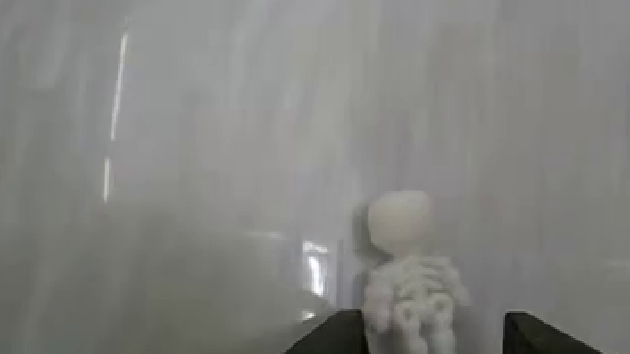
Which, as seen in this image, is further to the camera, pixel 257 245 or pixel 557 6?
pixel 557 6

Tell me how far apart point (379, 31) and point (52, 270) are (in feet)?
0.233

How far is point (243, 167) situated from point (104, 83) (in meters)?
0.026

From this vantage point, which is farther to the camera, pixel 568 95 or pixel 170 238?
pixel 568 95

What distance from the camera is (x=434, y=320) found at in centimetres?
9.7

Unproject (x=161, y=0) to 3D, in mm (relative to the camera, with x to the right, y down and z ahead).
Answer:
(-26, -30, 106)

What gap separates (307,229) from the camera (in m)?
0.103

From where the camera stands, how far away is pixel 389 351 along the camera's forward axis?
10.1cm

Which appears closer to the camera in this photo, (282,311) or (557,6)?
(282,311)

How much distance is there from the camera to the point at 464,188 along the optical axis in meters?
0.111

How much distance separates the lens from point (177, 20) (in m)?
0.106

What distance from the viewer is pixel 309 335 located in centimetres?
9.2

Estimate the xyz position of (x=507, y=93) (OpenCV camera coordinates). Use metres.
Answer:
(0.040, -0.017, 0.117)

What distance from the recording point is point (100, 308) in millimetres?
94

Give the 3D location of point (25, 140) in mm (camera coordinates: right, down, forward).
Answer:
(-45, -5, 97)

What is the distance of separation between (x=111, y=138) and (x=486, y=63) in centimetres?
7.2

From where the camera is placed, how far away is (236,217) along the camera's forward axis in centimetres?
10.1

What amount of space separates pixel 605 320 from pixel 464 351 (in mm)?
33

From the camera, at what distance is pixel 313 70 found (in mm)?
109
